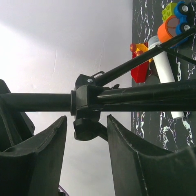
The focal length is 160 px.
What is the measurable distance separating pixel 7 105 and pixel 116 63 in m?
0.634

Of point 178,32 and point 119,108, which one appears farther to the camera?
point 178,32

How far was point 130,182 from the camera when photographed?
2.81 inches

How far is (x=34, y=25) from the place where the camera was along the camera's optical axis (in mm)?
661

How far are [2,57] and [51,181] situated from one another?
696mm

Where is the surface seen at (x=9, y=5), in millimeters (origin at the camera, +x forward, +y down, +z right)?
(640, -383, -369)

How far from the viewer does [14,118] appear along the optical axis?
6.05 inches

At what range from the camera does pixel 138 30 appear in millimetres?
635

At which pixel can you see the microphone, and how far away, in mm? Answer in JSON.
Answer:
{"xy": [163, 67], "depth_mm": 423}

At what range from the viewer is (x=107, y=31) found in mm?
724

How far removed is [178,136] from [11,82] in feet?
2.066

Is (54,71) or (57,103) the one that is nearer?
(57,103)

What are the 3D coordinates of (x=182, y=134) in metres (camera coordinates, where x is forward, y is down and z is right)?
(0.393, 0.089, 0.203)

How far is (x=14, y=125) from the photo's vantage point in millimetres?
146

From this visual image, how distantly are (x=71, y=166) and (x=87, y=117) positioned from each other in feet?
2.079

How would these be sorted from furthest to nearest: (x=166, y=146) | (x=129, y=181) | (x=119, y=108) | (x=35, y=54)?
(x=35, y=54)
(x=166, y=146)
(x=119, y=108)
(x=129, y=181)

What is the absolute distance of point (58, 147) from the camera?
0.106 metres

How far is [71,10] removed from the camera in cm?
69.1
